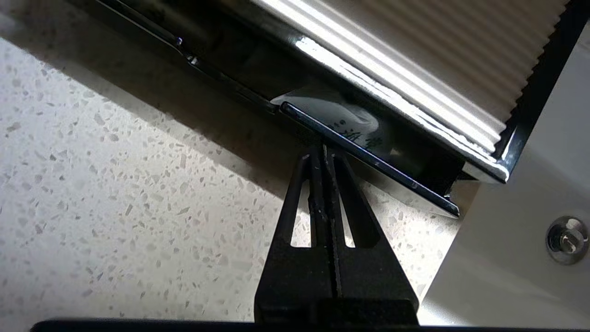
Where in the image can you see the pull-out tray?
(368, 157)

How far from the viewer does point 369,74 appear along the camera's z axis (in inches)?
3.94

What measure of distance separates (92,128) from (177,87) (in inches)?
1.91

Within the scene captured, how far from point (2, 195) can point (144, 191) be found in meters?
0.067

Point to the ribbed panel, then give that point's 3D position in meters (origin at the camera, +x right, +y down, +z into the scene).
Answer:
[415,51], at (0.042, -0.043, 0.107)

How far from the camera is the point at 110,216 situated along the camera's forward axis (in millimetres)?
157

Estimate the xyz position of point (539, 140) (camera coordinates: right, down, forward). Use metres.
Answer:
(0.266, -0.033, 0.327)

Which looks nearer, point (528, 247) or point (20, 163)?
point (20, 163)

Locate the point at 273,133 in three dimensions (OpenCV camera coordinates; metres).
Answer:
(-0.013, -0.021, 0.170)

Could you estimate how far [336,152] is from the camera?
0.121 metres

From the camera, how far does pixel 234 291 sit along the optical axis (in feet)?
0.544

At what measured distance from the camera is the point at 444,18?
0.113 metres

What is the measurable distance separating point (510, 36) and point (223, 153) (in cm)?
14.1

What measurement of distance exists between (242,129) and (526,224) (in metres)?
0.349

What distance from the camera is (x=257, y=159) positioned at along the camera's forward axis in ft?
0.556

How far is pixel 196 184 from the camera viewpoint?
164mm

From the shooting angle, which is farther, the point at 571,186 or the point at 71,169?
the point at 571,186

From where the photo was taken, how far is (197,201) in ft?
0.537
